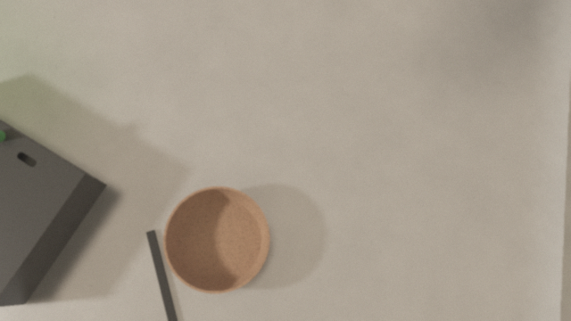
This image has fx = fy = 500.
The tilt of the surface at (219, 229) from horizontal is 0 degrees.
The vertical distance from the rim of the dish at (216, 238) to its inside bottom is 30 mm.
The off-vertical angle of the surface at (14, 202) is 90 degrees.
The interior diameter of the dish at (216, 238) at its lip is 104 mm.
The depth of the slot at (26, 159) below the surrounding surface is 10 mm.
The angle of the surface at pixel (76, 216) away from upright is 0 degrees.
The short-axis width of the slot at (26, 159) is 8 mm.
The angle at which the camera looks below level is 77 degrees.
